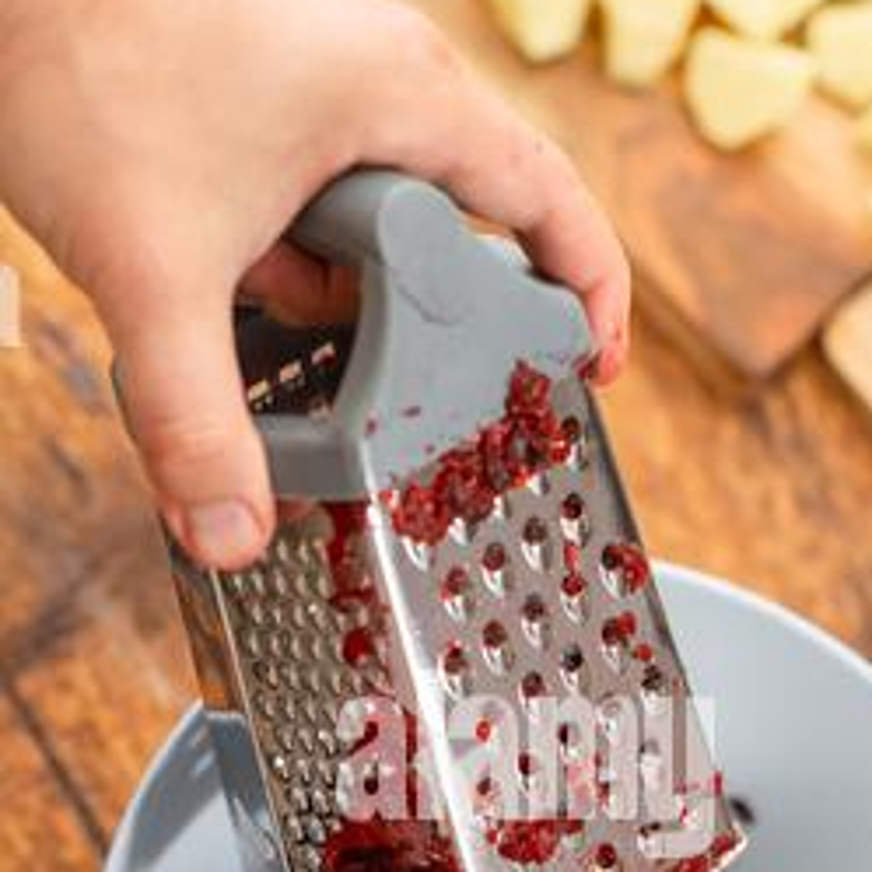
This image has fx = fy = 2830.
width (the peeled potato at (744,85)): 1.6in
